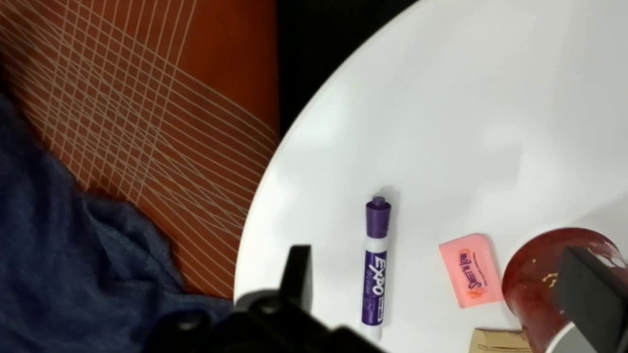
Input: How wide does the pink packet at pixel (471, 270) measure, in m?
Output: 0.036 meters
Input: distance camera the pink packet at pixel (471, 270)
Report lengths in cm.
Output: 34.8 centimeters
